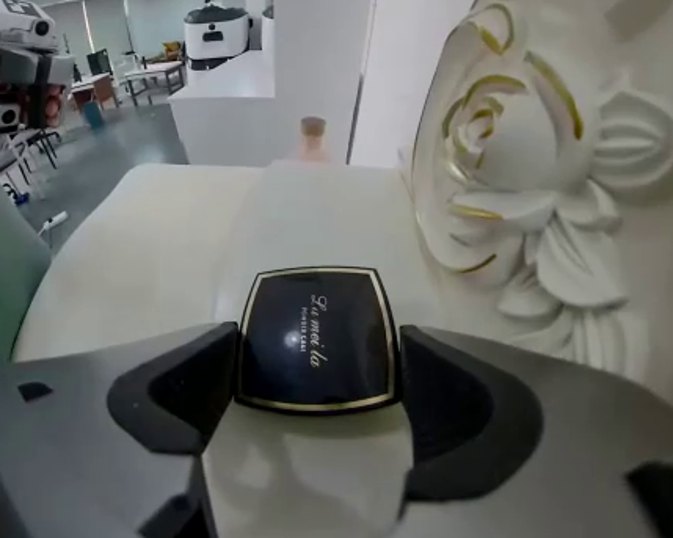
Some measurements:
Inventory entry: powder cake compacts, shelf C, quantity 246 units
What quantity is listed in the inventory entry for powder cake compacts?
246 units
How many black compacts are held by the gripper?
One
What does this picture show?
A gripper holds a black powder compact with a gold border over a pale surface, beside a white floral relief with gold accents, with a room of tables and chairs in the background.
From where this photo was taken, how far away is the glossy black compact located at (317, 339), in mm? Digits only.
109
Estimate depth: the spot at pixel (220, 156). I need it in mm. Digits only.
693
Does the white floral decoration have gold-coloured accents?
Yes, some of its petal edges are gold-coloured.
